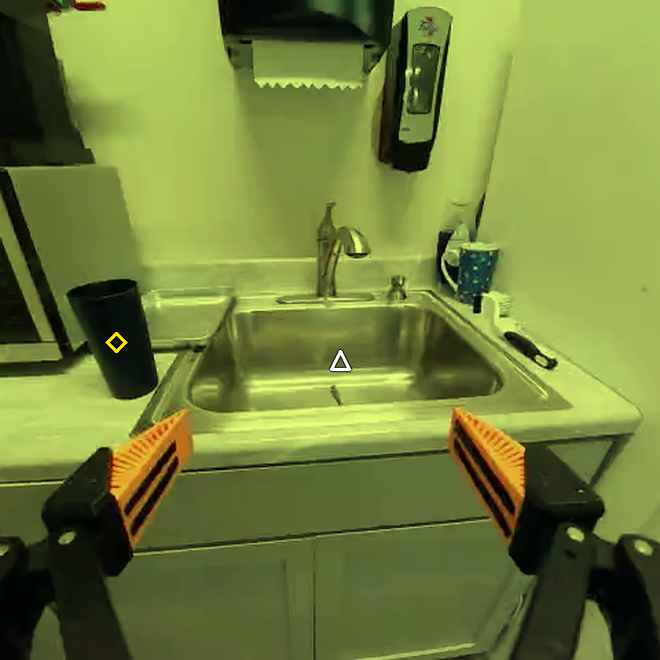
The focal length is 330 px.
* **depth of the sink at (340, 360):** 0.903 metres
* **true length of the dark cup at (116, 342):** 0.187 metres
